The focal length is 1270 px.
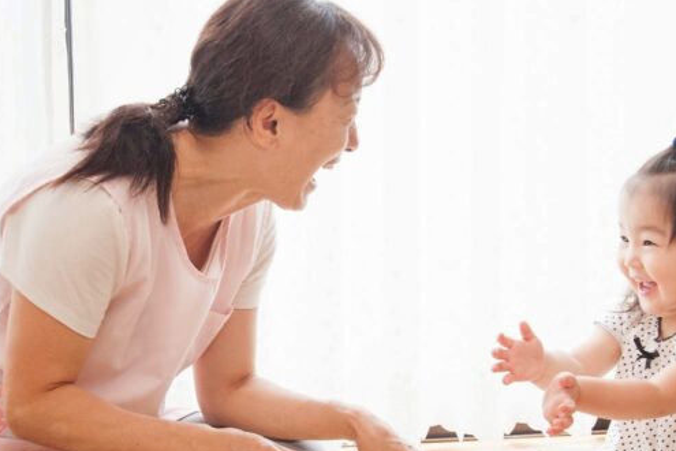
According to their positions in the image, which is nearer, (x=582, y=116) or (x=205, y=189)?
(x=205, y=189)

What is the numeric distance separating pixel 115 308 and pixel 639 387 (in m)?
0.85

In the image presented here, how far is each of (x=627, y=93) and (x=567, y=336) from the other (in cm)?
57

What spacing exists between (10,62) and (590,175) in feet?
4.31

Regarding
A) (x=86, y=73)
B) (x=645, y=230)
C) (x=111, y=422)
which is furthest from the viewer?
(x=86, y=73)

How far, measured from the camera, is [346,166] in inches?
111

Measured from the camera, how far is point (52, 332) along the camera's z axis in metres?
1.77

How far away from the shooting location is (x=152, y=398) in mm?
1979

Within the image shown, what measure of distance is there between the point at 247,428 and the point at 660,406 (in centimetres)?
69

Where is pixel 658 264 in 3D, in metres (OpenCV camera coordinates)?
(0.54, 0.07, 2.17)

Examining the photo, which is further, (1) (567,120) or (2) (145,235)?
(1) (567,120)

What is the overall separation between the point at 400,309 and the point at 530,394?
0.37 metres

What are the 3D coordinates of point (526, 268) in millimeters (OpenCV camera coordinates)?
(429, 99, 2924)

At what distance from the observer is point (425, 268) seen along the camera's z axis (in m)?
2.89

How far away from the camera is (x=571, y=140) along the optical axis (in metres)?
2.90

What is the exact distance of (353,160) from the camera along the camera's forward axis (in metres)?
2.82

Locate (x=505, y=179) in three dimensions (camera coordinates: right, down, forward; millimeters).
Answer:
(379, -103, 2910)

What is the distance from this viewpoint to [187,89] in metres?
1.92

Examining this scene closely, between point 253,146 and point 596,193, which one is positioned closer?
point 253,146

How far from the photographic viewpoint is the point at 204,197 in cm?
196

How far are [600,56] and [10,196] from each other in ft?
5.04

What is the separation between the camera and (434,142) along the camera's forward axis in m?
2.86

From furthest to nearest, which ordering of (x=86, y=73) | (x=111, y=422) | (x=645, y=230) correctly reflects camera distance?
1. (x=86, y=73)
2. (x=645, y=230)
3. (x=111, y=422)
